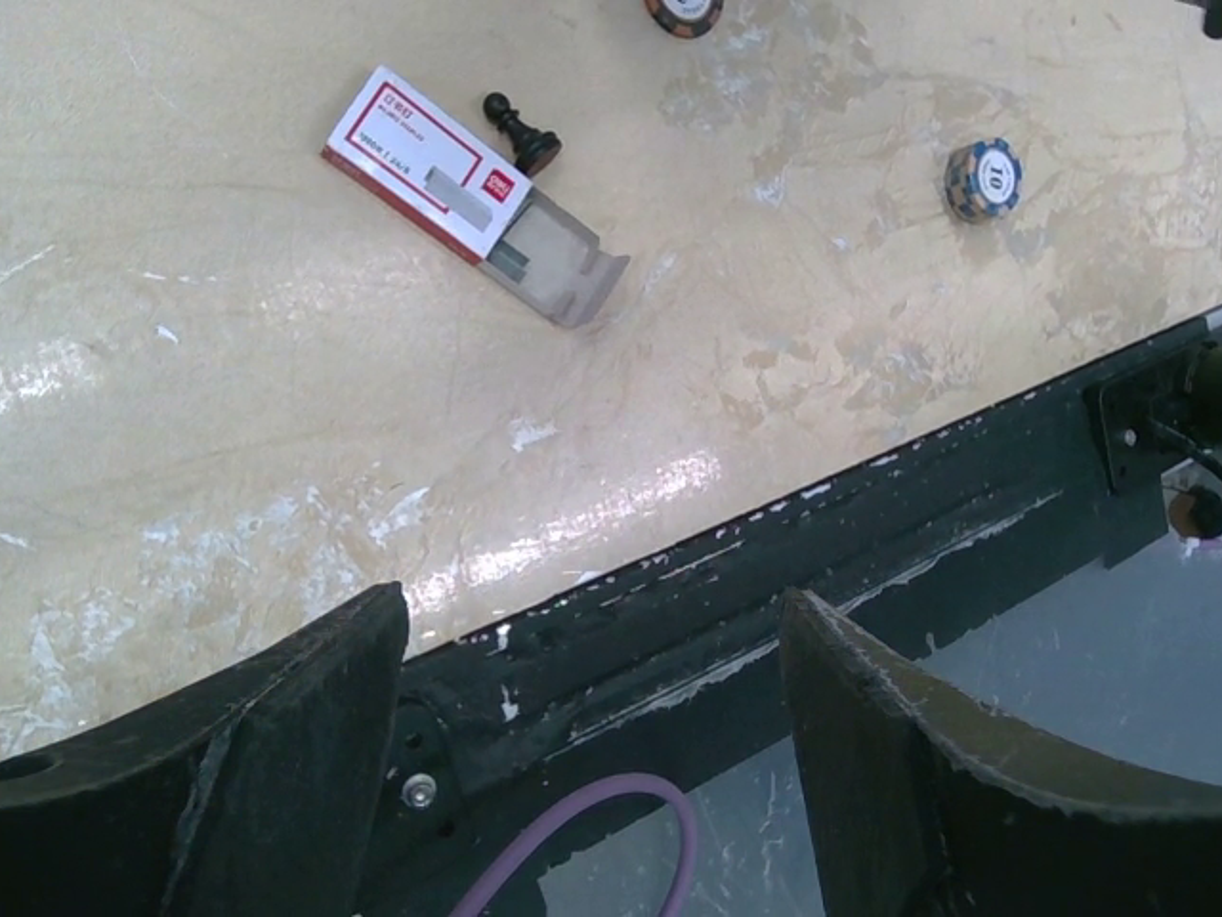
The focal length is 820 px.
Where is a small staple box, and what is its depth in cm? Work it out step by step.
Position in the image: (401, 148)
Opposite edges: (350, 108), (606, 295)
Size in the image = sqrt((606 - 350)^2 + (295 - 108)^2) = 317 px
Actual size ≈ 11.7 cm
Distance from the camera = focal length * actual size / size in the image = 820 * 11.7 / 317 = 30.3 cm
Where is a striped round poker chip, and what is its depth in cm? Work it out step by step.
Position in the image: (980, 170)
Opposite edges: (984, 142), (984, 220)
Size in the image = 220 - 142 = 78 px
Actual size ≈ 4.0 cm
Distance from the camera = focal length * actual size / size in the image = 820 * 4.0 / 78 = 42.1 cm
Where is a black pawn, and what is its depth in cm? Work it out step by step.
Position in the image: (537, 144)
Opposite edges: (484, 100), (548, 163)
Size in the image = sqrt((548 - 484)^2 + (163 - 100)^2) = 90 px
Actual size ≈ 3.5 cm
Distance from the camera = focal length * actual size / size in the image = 820 * 3.5 / 90 = 31.9 cm
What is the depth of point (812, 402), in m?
0.402
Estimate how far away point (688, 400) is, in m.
0.372
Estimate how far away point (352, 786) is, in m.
0.118
